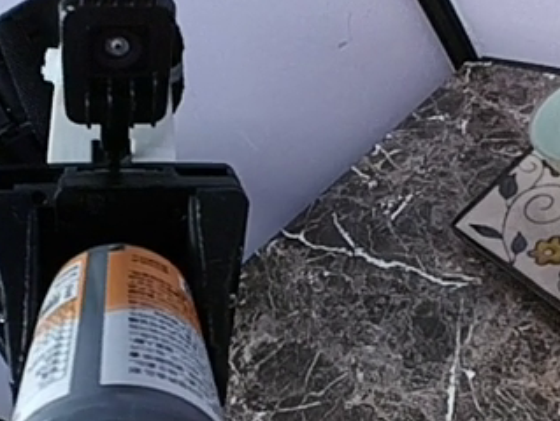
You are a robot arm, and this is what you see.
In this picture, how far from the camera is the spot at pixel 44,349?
Roughly 13.3 cm.
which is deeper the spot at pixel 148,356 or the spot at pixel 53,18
The spot at pixel 53,18.
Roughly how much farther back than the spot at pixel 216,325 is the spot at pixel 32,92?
Roughly 8.2 cm.
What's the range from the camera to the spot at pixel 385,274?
Roughly 57.0 cm.
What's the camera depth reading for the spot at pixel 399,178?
Roughly 67.7 cm.
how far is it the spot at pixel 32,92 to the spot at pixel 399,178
Roughly 48.5 cm.
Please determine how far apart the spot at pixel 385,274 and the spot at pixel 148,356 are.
Roughly 46.4 cm.
